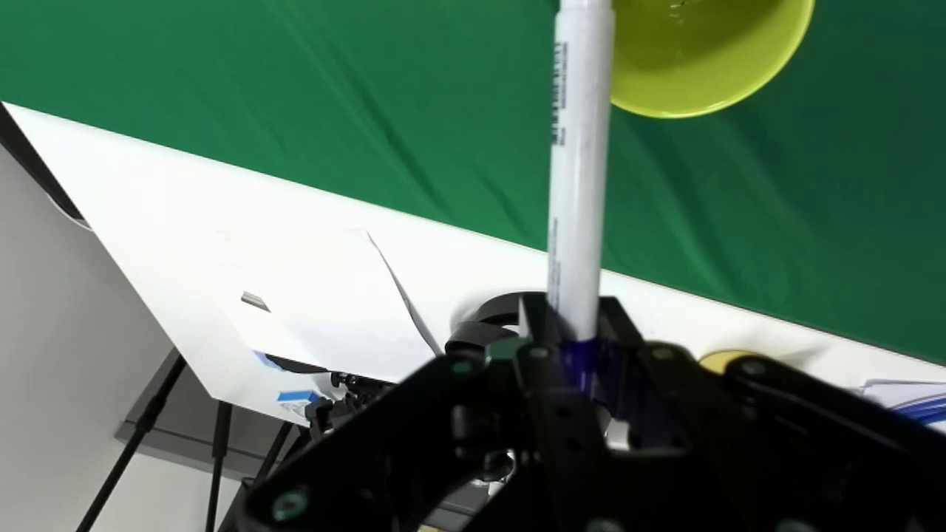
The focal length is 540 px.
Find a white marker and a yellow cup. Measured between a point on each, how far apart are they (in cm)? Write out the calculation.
White marker: pixel (573, 202), depth ~ 14.1 cm
Yellow cup: pixel (701, 49), depth ~ 23.6 cm
Difference in the image plane ~ 10.7 cm
Depth difference = 23.6 - 14.1 = 9.5 cm
Total distance = sqrt(difference in the image plane**2 + depth difference**2) = sqrt(10.7**2 + 9.5**2) = 14.3 cm
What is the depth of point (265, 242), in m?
0.618
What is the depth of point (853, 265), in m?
0.393
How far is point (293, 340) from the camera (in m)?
0.801
